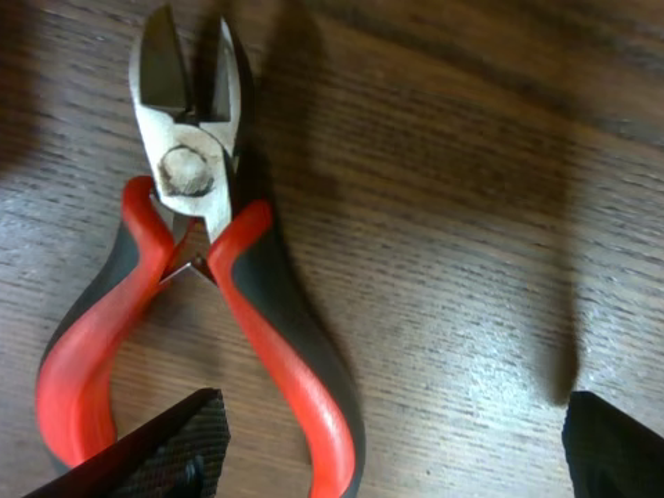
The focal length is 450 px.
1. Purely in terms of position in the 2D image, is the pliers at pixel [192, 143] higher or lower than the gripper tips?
higher
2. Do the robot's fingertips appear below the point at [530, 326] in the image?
yes
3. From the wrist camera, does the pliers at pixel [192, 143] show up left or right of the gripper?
left
